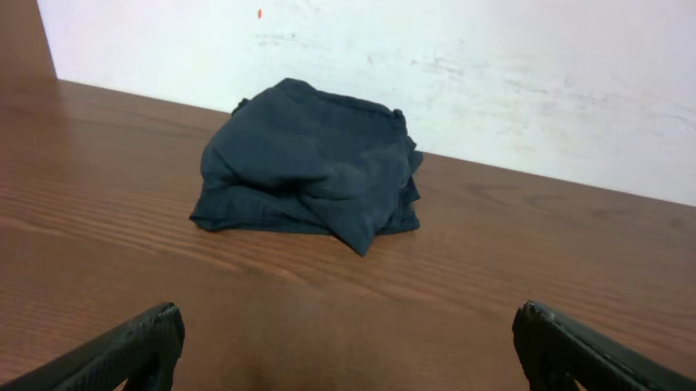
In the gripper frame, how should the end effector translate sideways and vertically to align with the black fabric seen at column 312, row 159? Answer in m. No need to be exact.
Left by 0.04m; down by 0.05m.

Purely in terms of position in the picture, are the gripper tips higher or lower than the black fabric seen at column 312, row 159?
Lower.

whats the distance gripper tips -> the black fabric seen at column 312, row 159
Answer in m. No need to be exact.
0.26m.

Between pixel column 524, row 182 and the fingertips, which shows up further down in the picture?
The fingertips.

